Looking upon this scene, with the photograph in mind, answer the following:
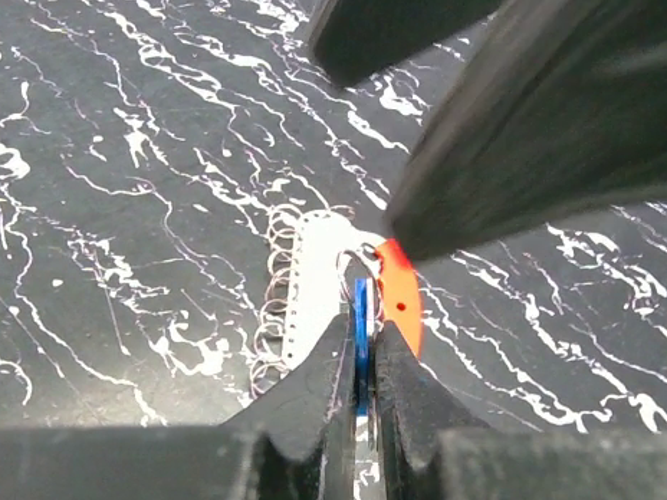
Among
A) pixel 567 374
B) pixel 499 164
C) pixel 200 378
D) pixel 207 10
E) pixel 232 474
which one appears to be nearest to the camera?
pixel 232 474

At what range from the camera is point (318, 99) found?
1.639 feet

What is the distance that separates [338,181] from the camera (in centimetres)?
44.2

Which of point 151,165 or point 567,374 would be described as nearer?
point 567,374

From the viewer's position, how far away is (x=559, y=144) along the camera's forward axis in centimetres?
8.3

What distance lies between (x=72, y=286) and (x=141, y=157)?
0.384 feet

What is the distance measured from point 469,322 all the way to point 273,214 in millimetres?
157

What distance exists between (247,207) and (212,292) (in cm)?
7.6

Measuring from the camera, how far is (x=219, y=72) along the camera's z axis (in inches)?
19.52

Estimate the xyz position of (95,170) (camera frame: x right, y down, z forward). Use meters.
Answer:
(-0.163, -0.055, 0.400)

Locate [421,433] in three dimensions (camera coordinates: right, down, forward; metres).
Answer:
(0.012, 0.025, 0.075)

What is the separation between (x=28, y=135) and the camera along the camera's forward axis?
16.05 inches

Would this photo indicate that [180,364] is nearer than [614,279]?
Yes

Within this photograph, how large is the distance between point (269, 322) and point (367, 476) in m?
0.11

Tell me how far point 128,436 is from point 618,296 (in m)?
0.46

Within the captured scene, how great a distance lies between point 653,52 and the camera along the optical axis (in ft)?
0.24

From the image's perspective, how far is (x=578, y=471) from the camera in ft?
0.10

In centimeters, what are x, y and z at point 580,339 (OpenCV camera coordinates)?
(17.7, 6.5, 39.2)

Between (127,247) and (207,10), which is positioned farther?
(207,10)

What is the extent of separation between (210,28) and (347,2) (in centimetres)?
47.1

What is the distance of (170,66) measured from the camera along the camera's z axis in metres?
0.49

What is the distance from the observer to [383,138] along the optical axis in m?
0.48

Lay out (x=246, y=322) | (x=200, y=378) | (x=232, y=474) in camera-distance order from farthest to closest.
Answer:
(x=246, y=322) > (x=200, y=378) > (x=232, y=474)
